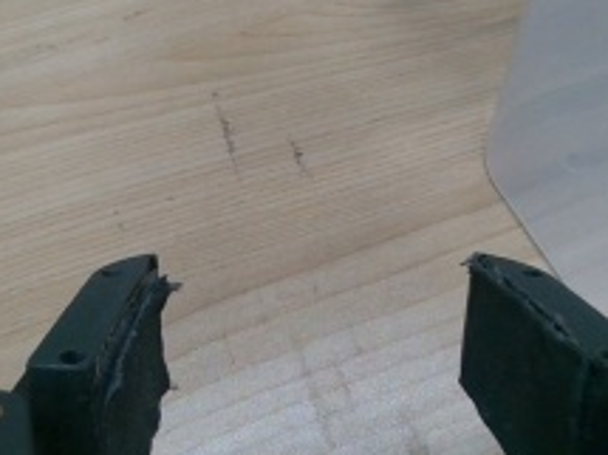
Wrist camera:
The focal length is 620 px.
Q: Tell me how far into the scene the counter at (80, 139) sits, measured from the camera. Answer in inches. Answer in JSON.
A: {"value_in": 8.6}
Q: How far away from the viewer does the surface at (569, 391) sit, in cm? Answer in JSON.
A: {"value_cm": 7.5}
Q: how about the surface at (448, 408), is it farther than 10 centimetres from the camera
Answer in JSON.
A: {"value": true}
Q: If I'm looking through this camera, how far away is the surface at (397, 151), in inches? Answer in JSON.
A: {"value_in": 8.2}
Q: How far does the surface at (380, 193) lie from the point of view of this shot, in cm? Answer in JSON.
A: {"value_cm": 20.0}
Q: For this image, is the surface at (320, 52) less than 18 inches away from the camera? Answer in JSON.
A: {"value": true}
